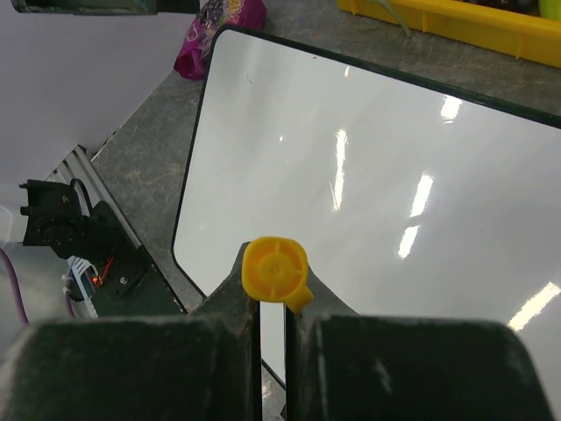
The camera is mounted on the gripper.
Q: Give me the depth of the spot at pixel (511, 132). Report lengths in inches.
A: 7.7 in
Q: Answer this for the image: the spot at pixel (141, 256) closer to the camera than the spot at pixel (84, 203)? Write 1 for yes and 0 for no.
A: 1
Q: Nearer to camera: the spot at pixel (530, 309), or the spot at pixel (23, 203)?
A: The spot at pixel (530, 309)
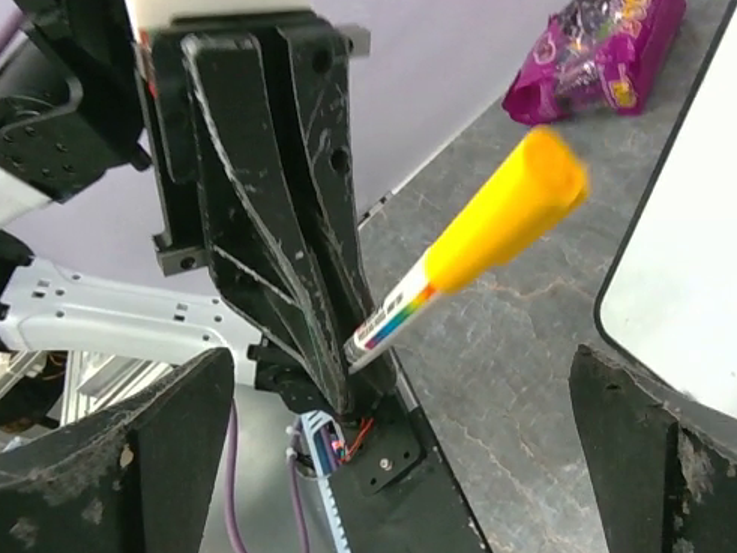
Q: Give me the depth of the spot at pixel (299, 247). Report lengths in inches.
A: 7.6 in
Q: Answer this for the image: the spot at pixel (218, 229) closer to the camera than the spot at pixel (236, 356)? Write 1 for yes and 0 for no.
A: 1
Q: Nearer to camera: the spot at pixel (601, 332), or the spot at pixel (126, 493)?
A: The spot at pixel (126, 493)
